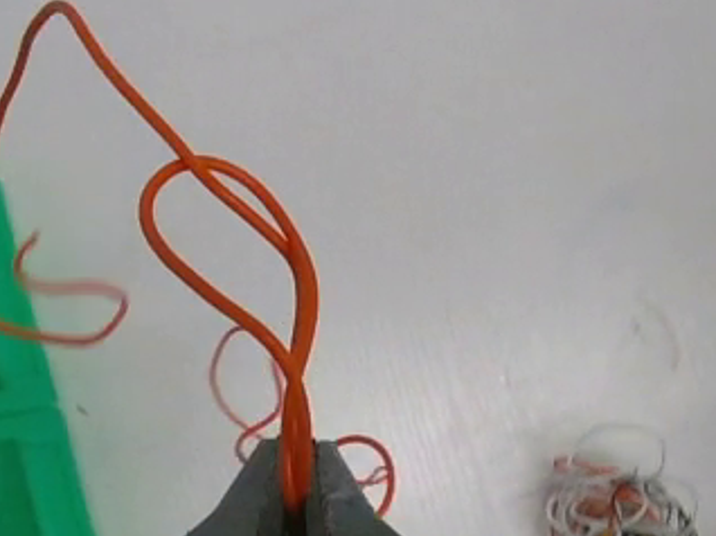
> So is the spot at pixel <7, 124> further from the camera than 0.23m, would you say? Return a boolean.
true
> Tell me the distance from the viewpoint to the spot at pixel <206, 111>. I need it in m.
about 0.493m
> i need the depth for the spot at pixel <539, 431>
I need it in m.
about 0.477m
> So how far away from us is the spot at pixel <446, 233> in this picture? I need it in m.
about 0.495m
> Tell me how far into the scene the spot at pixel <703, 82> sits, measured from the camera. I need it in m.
about 0.533m
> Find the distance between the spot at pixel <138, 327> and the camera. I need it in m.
about 0.464m
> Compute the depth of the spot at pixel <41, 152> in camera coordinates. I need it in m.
about 0.477m
